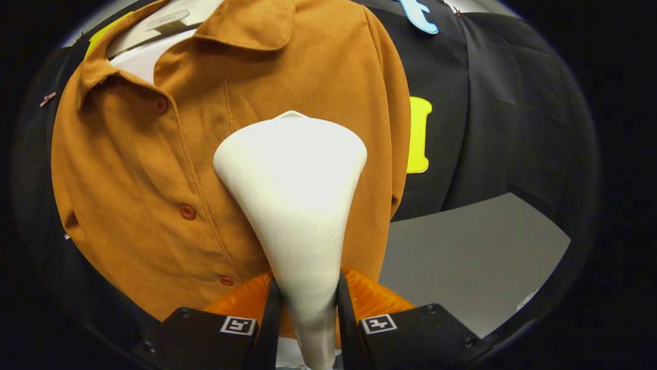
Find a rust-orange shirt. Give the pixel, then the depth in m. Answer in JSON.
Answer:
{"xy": [156, 168], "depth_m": 0.109}

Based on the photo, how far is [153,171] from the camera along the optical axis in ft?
0.356

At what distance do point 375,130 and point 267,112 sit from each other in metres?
0.081

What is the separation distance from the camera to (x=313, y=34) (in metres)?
0.109

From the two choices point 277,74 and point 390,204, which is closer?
point 277,74

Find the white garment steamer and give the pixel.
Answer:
[292,199]

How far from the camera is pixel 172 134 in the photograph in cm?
10.5

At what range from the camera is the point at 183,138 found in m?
0.110

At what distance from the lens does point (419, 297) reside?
0.203 m

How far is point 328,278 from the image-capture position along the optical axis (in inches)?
4.14

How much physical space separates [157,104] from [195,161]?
0.057m

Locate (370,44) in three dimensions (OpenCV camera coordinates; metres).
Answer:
(0.038, -0.131, 0.125)

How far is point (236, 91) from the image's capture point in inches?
4.34

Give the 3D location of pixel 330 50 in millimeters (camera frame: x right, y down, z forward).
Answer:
(4, -113, 117)

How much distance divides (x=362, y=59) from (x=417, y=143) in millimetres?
684

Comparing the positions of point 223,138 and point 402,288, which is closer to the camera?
point 223,138

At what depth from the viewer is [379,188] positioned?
163mm

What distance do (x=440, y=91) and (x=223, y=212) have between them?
2.876 feet

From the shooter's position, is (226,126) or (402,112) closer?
(226,126)
